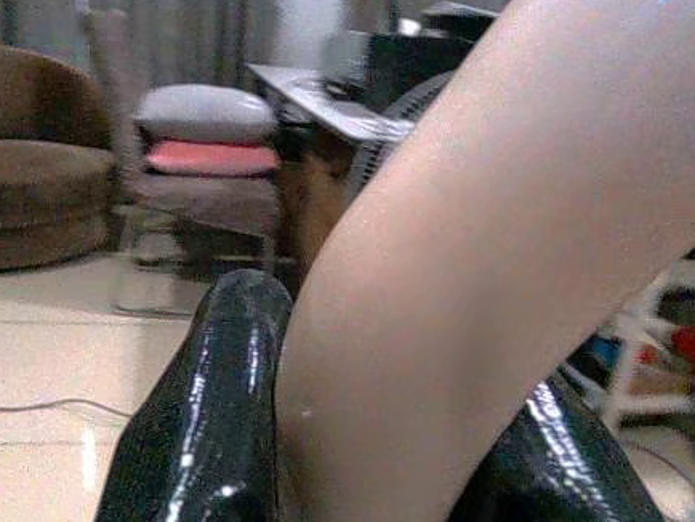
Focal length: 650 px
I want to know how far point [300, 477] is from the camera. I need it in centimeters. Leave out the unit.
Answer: 6.5
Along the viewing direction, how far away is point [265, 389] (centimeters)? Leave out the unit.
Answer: 6.5
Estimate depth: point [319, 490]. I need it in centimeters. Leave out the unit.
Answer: 6.5
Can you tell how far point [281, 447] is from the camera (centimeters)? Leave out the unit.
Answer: 6.6
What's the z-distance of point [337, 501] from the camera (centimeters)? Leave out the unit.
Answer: 6.5
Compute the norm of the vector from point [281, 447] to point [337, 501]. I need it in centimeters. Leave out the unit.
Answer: 0.8
